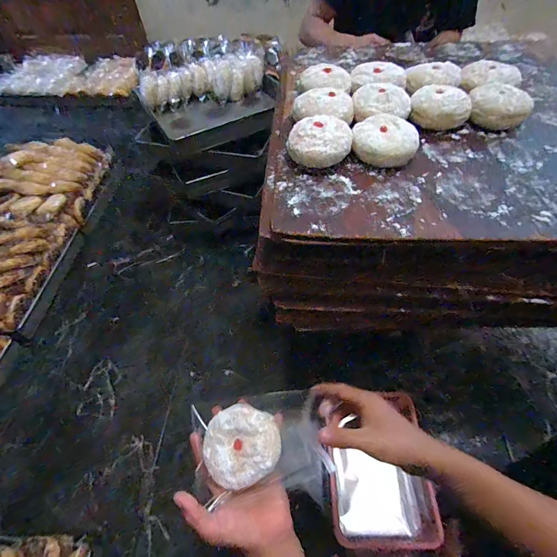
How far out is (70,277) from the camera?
3.463ft

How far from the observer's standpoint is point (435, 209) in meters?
0.400

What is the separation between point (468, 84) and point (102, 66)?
2161 mm

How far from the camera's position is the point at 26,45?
2025 mm

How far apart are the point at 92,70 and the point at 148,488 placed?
2206 millimetres

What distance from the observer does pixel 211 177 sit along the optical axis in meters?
1.027

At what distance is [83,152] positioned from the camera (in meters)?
1.218

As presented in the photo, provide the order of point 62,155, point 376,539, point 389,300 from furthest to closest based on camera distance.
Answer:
point 62,155 > point 376,539 > point 389,300

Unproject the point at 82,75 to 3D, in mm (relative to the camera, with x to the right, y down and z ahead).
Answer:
(-1125, -1165, 1854)

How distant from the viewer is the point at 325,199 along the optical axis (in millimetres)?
419

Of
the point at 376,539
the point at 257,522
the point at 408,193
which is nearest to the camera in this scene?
the point at 257,522

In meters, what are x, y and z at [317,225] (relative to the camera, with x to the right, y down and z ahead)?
(0.047, -0.064, 0.390)

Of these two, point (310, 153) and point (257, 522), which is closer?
point (257, 522)

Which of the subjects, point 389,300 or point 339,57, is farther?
point 339,57

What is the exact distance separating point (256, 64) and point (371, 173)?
884 mm

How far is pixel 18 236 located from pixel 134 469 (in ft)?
2.463

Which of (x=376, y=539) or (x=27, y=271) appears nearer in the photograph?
(x=376, y=539)

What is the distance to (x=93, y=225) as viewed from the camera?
1.157 meters

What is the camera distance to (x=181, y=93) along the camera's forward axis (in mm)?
1103

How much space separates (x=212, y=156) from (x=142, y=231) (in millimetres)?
411

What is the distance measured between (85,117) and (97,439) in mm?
1680

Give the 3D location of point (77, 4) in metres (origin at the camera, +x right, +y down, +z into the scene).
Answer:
(-1.122, -1.532, 1.809)

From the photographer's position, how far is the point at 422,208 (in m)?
0.402
